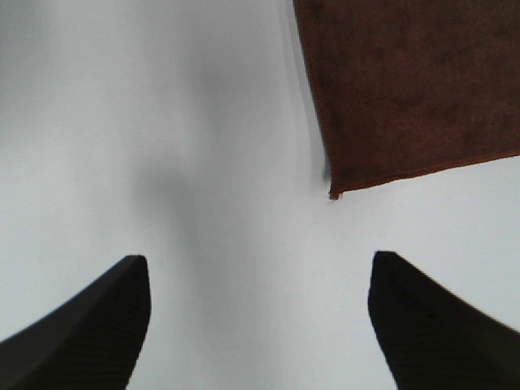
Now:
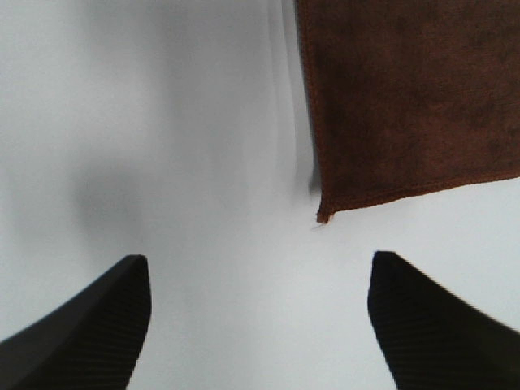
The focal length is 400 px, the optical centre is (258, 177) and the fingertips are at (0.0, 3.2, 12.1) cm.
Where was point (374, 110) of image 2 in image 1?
[366, 115]
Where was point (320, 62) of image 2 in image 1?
[322, 83]
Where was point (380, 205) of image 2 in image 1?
[378, 185]
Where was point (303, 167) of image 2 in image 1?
[317, 161]
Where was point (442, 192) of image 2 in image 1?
[429, 175]
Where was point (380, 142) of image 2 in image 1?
[374, 138]
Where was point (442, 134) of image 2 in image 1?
[422, 130]
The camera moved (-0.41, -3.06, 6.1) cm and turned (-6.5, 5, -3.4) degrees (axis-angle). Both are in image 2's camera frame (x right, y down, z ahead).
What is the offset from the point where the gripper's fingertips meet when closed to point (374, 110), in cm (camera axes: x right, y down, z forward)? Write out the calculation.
Same point in image 1: (366, 115)
Lens distortion: small
Without the rotation = (366, 115) rotated by (6.5, -5, 3.4) degrees = (336, 75)
Shift in x = 336 - 374 = -38 px
Pixels from centre = 336 - 258 = 78 px
Depth = (focal length * move right - pixels from centre * move ahead) / shift = (400 * (-0.41) - 78 * 6.1) / (-38) = (-164 - 475.8) / (-38) = -639.8 / (-38) = 16.8 cm
Right of the camera = (x - centre x) * depth / focal length = (374 - 258) * 16.8 / 400 = 4.9 cm
Down from the camera = (y - centre y) * depth / focal length = (110 - 177) * 16.8 / 400 = -2.8 cm
From the fingertips = (right, down, depth) - fingertips = (4.9, -2.8, 16.8) - (0.0, 3.2, 12.1) = (4.9, -6.0, 4.7) cm
Would the fingertips close on that exact spot? no
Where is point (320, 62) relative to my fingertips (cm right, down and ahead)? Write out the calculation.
Same point in image 1: (322, 83)
Lens distortion: small
Without the rotation = (322, 83) rotated by (6.5, -5, 3.4) degrees = (295, 38)
Shift in x = 295 - 320 = -25 px
Pixels from centre = 295 - 258 = 37 px
Depth = (focal length * move right - pixels from centre * move ahead) / shift = (400 * (-0.41) - 37 * 6.1) / (-25) = (-164 - 225.7) / (-25) = -389.7 / (-25) = 15.6 cm
Right of the camera = (x - centre x) * depth / focal length = (320 - 258) * 15.6 / 400 = 2.4 cm
Down from the camera = (y - centre y) * depth / focal length = (62 - 177) * 15.6 / 400 = -4.5 cm
From the fingertips = (right, down, depth) - fingertips = (2.4, -4.5, 15.6) - (0.0, 3.2, 12.1) = (2.4, -7.7, 3.5) cm
Would the fingertips close on that exact spot? no
